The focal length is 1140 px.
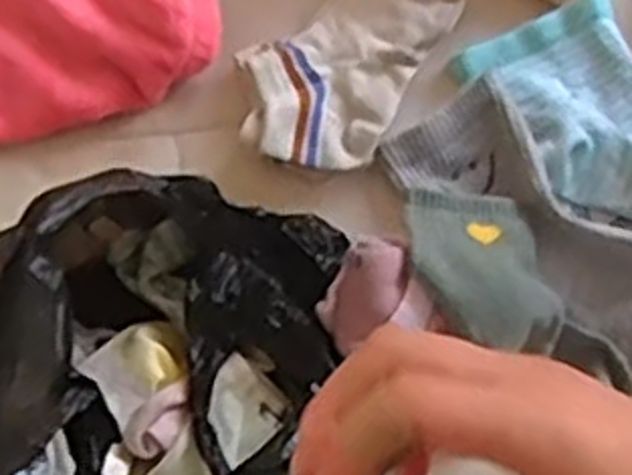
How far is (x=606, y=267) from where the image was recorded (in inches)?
22.33

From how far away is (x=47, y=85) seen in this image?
0.632m

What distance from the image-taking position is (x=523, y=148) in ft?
1.941

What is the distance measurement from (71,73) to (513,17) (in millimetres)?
244

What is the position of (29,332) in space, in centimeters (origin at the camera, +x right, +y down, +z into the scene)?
(-11.4, 3.9, 47.5)

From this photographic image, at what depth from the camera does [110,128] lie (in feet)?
2.120

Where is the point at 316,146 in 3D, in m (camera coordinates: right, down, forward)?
(0.001, -0.047, 0.613)

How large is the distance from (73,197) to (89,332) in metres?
0.122

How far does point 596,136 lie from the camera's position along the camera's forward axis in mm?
598

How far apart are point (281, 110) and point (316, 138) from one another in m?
0.023

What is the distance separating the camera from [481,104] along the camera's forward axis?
1.970 feet

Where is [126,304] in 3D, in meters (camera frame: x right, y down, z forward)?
(-0.096, 0.035, 0.601)

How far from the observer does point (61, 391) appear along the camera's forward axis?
1.584 ft

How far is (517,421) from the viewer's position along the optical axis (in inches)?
11.76

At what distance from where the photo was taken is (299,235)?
597 mm

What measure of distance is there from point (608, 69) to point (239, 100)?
0.203 metres

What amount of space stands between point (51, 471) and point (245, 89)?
9.01 inches
